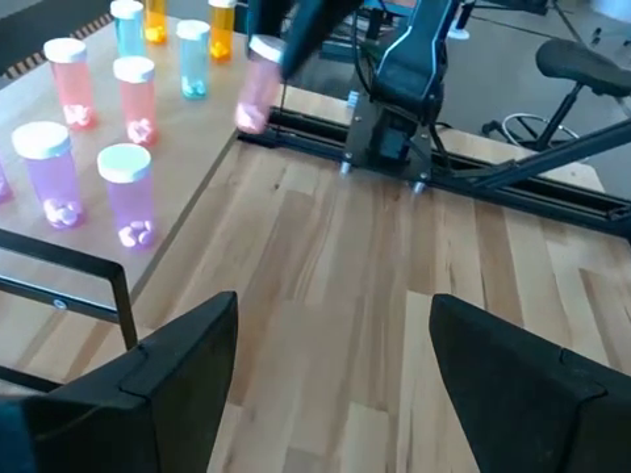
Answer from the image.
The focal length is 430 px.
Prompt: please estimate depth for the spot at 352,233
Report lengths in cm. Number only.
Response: 52.3

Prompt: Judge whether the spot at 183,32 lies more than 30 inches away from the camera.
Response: No

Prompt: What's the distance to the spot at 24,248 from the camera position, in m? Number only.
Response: 0.207

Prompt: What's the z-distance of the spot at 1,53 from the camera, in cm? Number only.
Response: 235.5

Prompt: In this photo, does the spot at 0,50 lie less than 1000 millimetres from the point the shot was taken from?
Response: No

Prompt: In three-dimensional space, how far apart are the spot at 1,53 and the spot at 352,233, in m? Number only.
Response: 2.787

